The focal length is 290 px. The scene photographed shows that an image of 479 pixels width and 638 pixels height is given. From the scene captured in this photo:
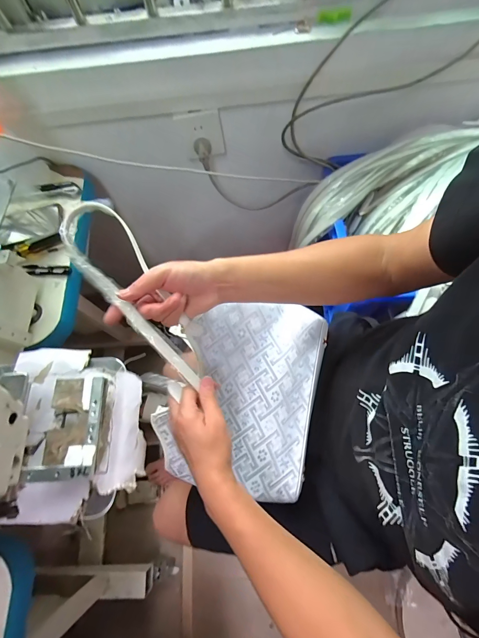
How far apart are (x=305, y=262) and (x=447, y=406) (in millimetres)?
227

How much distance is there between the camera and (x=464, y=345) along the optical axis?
0.23 metres

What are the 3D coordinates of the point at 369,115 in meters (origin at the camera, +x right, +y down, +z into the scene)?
(0.247, -0.386, 0.558)

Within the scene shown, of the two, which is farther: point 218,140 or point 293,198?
point 293,198

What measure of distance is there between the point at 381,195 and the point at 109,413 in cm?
63.5

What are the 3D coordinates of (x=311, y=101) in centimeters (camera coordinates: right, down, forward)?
(13.2, -40.0, 54.1)

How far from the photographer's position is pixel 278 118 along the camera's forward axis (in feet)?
1.86

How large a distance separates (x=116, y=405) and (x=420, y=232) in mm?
395

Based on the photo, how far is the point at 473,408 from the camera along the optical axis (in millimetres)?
217

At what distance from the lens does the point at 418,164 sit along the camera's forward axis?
569mm

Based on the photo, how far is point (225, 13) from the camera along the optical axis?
0.46m

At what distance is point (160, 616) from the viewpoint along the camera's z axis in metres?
0.91

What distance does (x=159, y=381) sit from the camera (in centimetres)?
47.6

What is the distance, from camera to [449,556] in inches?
8.47

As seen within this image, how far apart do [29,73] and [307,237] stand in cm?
57.8

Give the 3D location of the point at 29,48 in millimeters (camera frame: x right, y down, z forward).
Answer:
(-343, -443, 482)

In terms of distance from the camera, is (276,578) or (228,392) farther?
(228,392)

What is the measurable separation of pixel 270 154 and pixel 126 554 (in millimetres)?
1220

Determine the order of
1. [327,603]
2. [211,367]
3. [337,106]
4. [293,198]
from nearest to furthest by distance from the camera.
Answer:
[327,603]
[211,367]
[337,106]
[293,198]

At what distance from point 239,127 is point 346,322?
431 millimetres

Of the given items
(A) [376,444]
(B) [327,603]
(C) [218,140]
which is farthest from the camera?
(C) [218,140]

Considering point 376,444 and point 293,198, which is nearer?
point 376,444

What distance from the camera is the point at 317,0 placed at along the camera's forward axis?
0.46 metres
